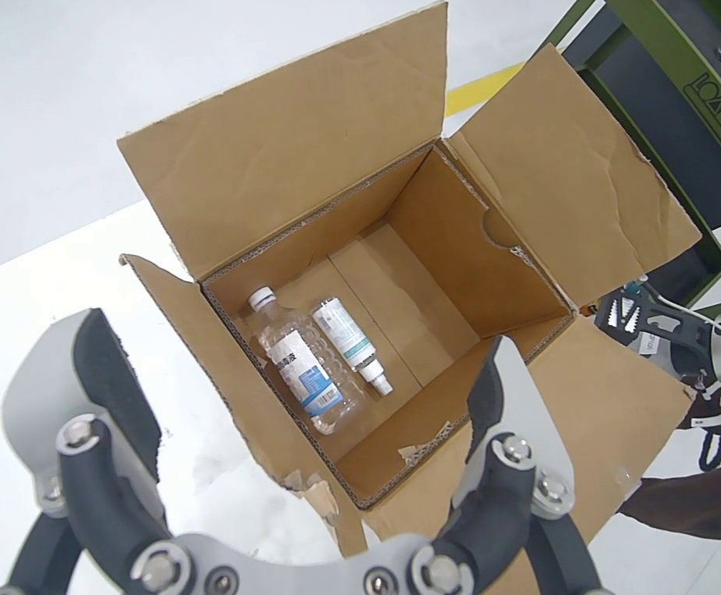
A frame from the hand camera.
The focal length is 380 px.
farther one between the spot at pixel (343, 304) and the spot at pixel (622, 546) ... spot at pixel (622, 546)
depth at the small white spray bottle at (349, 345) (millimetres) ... 459
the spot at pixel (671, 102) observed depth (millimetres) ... 1026
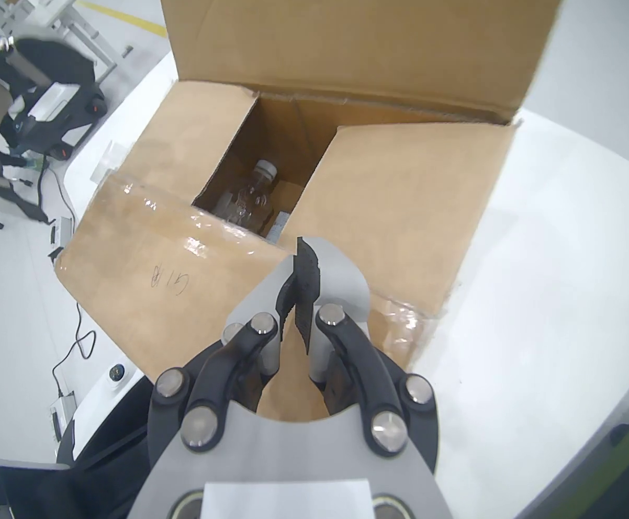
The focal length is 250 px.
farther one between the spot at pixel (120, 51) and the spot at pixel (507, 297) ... spot at pixel (120, 51)
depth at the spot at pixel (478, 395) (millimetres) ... 239
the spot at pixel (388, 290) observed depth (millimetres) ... 137
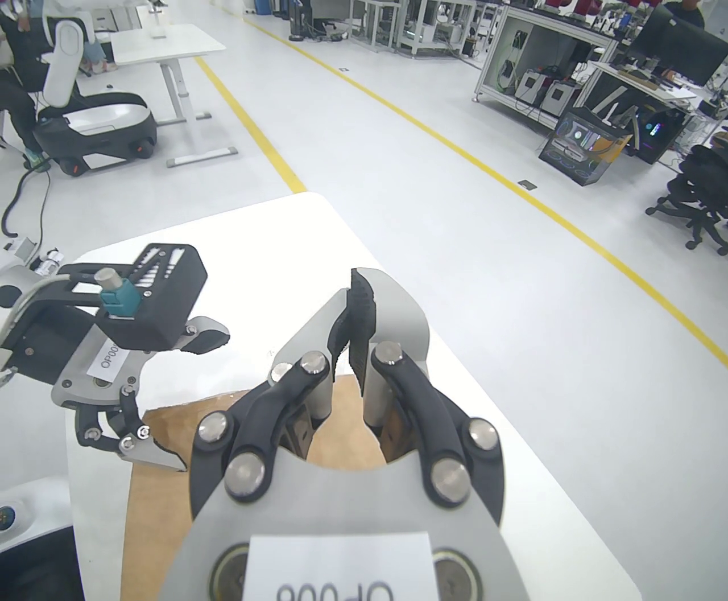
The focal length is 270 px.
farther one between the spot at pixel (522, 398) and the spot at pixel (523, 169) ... spot at pixel (523, 169)
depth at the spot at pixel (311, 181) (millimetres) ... 1778
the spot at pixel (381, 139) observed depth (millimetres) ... 2191
